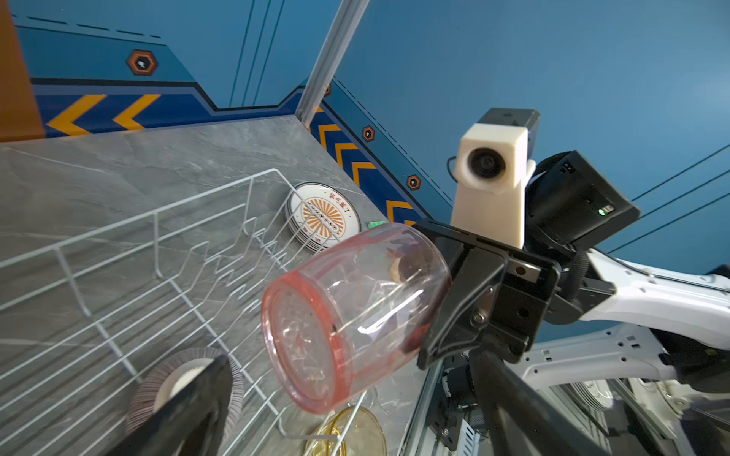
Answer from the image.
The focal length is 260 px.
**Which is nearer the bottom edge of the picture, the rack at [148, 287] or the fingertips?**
the fingertips

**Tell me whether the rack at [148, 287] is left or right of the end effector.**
left

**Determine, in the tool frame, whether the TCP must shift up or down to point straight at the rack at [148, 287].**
down

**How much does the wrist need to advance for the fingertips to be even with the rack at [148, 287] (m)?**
0.223 m

